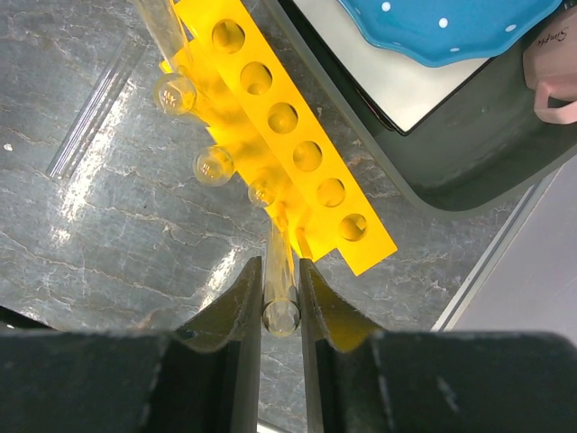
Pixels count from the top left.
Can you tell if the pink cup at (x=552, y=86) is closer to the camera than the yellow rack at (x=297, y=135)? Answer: No
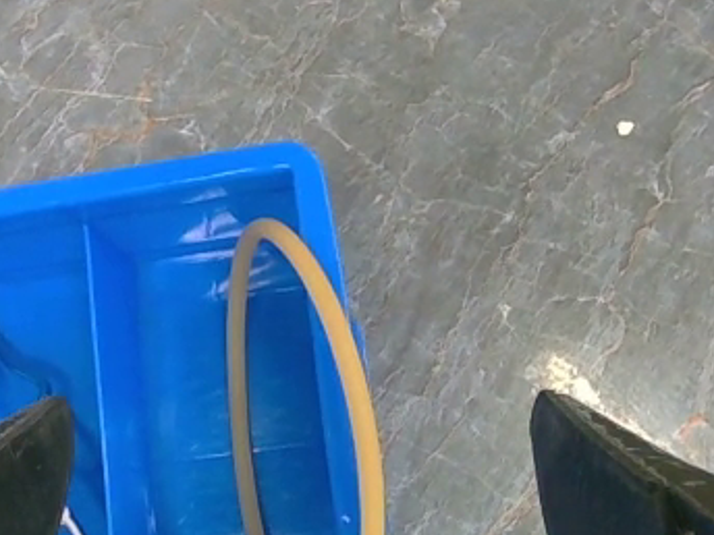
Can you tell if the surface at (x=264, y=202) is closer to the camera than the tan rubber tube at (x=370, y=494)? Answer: No
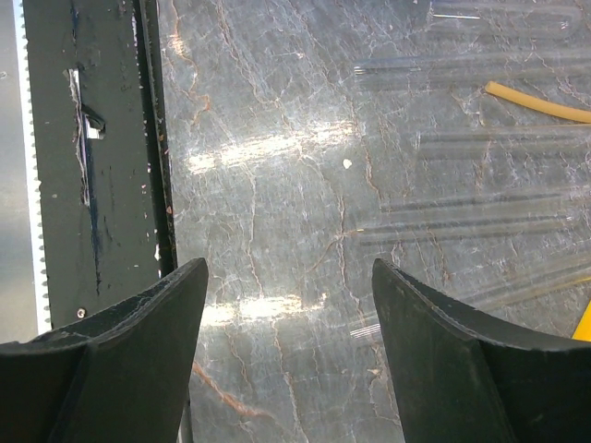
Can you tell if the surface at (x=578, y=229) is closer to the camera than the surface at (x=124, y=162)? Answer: Yes
